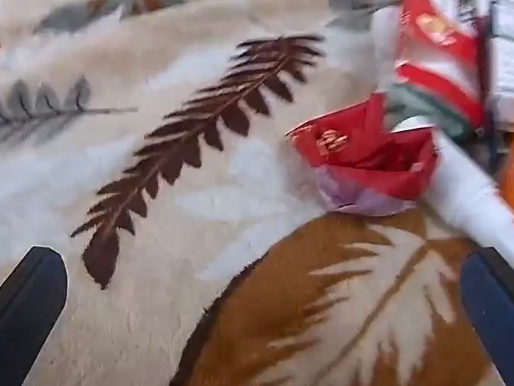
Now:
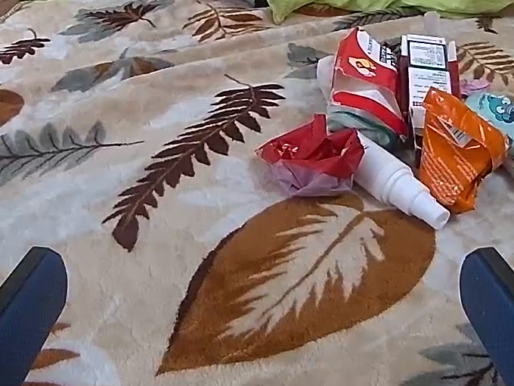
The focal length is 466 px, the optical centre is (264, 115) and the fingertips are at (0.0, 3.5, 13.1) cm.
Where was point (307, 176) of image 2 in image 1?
[359, 190]
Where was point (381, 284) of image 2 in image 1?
[449, 363]
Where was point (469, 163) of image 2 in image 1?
out of view
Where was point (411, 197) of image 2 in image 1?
[496, 229]
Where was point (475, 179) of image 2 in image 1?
out of view
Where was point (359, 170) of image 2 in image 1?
[430, 185]
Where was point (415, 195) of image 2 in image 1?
[501, 227]
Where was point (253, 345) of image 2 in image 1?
out of view
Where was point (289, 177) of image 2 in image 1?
[334, 187]
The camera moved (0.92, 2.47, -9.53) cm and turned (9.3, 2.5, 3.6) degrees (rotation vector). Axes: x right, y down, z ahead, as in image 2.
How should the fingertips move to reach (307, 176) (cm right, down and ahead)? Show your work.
In image 1: (359, 190)
Lens distortion: small
Without the rotation = (359, 190) rotated by (-9.3, -2.5, -3.6) degrees = (348, 264)
Disparity in y = 264 - 176 = 88 px
Pixels from centre = 264 - 115 = 149 px
Depth = (focal length * move down - pixels from centre * move ahead) / disparity = (466 * 2.47 - 149 * (-9.53)) / 88 = (1151.02 - (-1419.97)) / 88 = 2570.99 / 88 = 29.2 cm
Right of the camera = (x - centre x) * depth / focal length = (307 - 264) * 29.2 / 466 = 2.7 cm
Down from the camera = (y - centre y) * depth / focal length = (176 - 115) * 29.2 / 466 = 3.8 cm
From the fingertips = (right, down, depth) - fingertips = (2.7, 3.8, 29.2) - (0.0, 3.5, 13.1) = (2.7, 0.3, 16.1) cm
Between the fingers? no
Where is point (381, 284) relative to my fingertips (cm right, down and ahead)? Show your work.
In image 1: (449, 363)
Lens distortion: too large to triangulate
Depth by eye ≈ 23.5 cm
Right of the camera ≈ 6.3 cm
Down from the camera ≈ 9.1 cm
From the fingertips = (right, down, depth) - fingertips = (6.3, 9.1, 23.5) - (0.0, 3.5, 13.1) = (6.3, 5.6, 10.4) cm
Between the fingers? no
